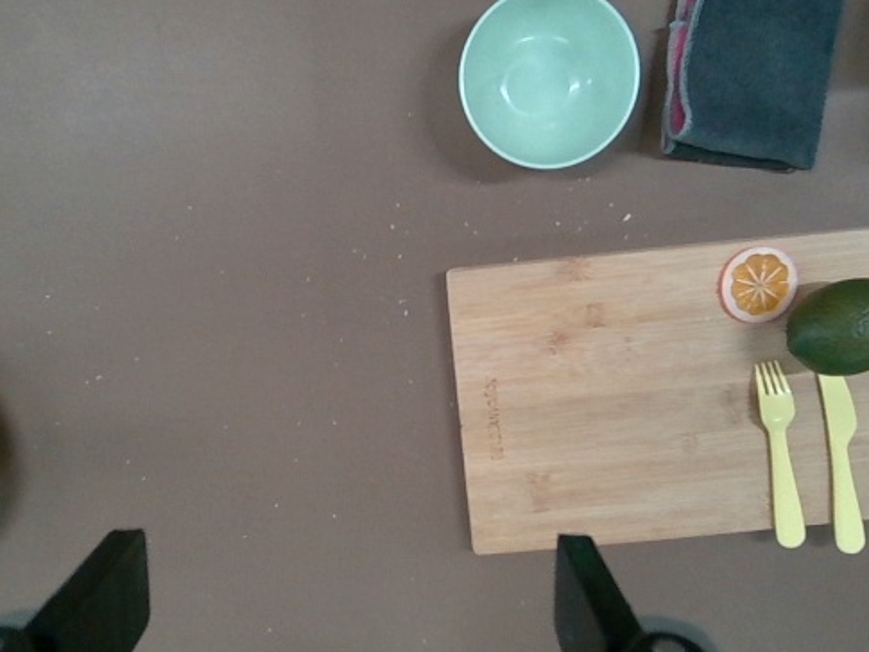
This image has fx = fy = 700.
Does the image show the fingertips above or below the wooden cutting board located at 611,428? The fingertips appear below the wooden cutting board located at 611,428 in the image.
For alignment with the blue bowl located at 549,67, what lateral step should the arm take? The lateral shift required before the jaws line up with the blue bowl located at 549,67 is 11.8 cm to the right.
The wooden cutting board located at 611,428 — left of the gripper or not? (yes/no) no
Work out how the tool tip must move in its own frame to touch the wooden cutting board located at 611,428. The hand-frame displacement from the fingertips to the wooden cutting board located at 611,428 is 17.8 cm to the right, 8.8 cm down and 37.4 cm forward.
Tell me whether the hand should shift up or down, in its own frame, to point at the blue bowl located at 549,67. For pointing at the blue bowl located at 549,67, the required vertical shift in the tool frame is up.
